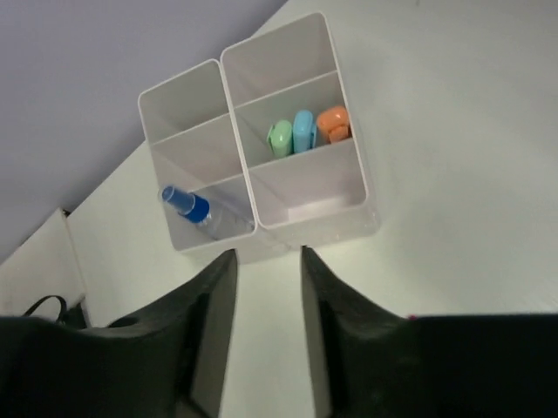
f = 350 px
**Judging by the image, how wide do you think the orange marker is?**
about 2.2 cm

